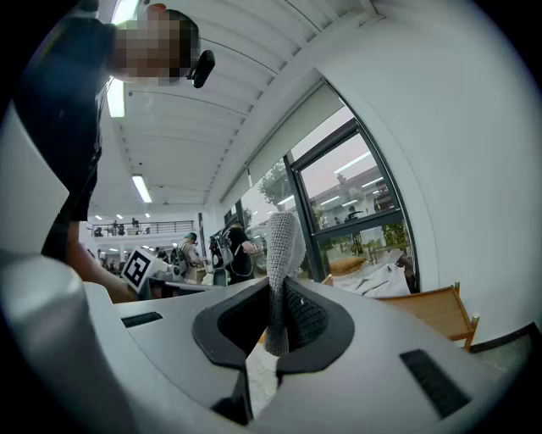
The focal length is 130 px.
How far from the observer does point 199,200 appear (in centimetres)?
365.0

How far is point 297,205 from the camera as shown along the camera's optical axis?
1404mm

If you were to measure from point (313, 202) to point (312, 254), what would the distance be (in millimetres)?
557

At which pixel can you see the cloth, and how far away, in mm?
(282, 245), 102 mm

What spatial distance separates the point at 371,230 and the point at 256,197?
69.26 inches

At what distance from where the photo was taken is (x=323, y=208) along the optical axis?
4.149 feet

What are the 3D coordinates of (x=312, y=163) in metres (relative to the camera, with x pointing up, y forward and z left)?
(0.571, 1.313, -0.389)

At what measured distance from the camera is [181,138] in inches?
62.19

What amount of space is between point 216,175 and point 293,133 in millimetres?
2164

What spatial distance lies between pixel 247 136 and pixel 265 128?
0.31 m

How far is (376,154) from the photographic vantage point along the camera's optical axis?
0.80m

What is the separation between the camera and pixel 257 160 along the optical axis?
1.94 metres

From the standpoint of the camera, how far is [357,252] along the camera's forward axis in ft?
3.44

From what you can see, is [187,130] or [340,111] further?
[187,130]

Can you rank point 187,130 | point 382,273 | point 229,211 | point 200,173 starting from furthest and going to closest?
point 229,211 → point 200,173 → point 187,130 → point 382,273

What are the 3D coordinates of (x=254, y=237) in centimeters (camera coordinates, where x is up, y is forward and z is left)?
(-42.0, 236.5, 41.2)

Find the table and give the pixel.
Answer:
[435, 308]

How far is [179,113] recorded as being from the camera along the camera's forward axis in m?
1.19

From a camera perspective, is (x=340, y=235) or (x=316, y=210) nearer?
(x=340, y=235)
